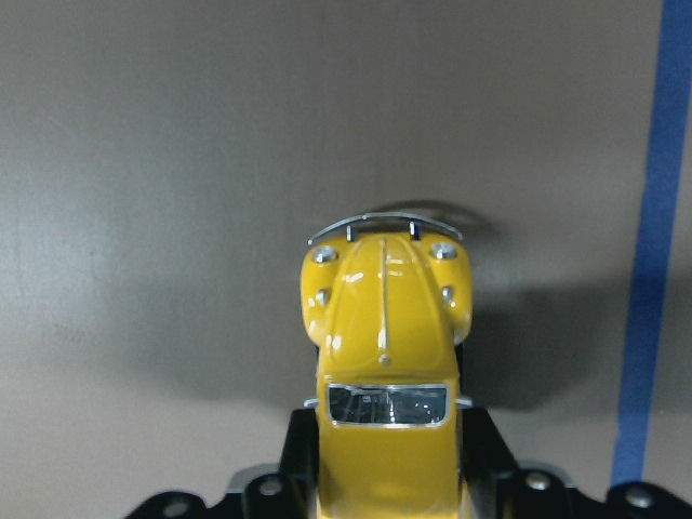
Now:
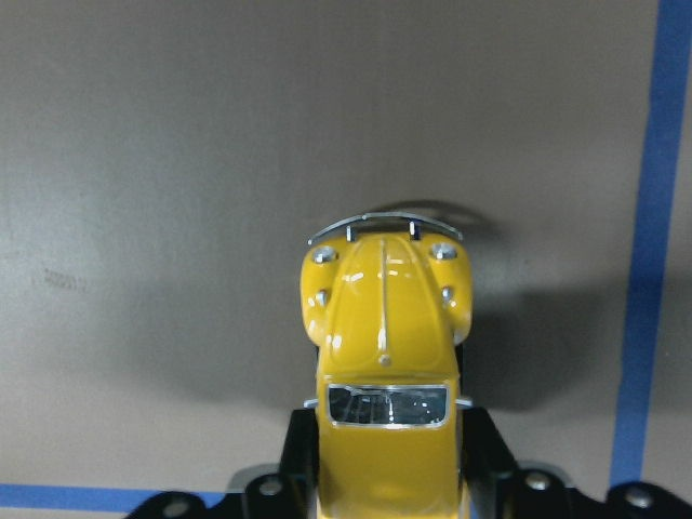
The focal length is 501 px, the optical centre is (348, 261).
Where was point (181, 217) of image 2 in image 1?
[188, 275]
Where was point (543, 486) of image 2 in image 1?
on the gripper
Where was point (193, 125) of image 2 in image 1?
[200, 188]
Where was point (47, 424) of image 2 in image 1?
[55, 471]
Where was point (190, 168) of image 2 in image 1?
[198, 228]
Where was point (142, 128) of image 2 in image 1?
[150, 189]
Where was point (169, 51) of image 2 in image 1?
[177, 116]
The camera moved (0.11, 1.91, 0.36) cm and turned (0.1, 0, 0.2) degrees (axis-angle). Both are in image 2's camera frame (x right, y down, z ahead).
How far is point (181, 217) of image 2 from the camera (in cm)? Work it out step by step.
In image 1: (188, 275)
Lens distortion: small
With the camera's turn undone = (188, 275) rotated by (-0.1, 0, -0.2) degrees = (188, 276)
Shift in y = 276 - 217 = 59 px
Pixels from centre = 276 - 261 = 15 px
Depth = (focal length * move down - pixels from centre * move ahead) / shift = (501 * 1.91 - 15 * 0.36) / 59 = (956.91 - 5.4) / 59 = 951.51 / 59 = 16.1 cm
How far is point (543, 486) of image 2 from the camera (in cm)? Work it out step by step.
In image 1: it moves with the camera, so can't triangulate
Depth: about 11.0 cm
